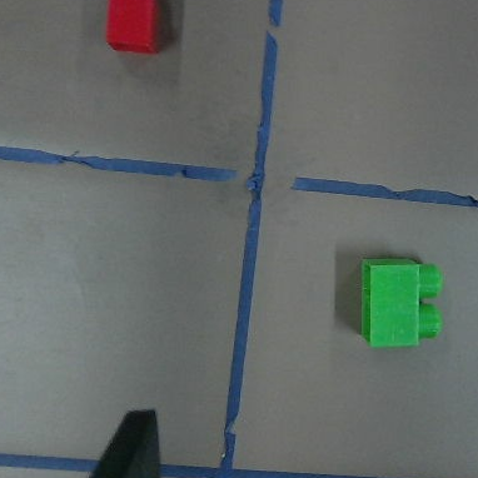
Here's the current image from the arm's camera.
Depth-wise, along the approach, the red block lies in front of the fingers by 27.0 cm.
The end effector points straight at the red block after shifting 12.4 cm left and 16.1 cm up.
